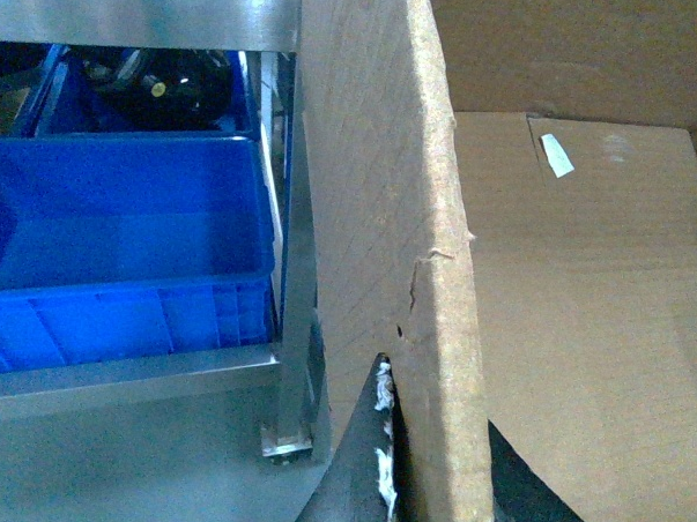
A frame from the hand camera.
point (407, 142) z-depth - 78 mm
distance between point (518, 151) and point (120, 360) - 627 mm
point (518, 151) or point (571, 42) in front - Point (571, 42)
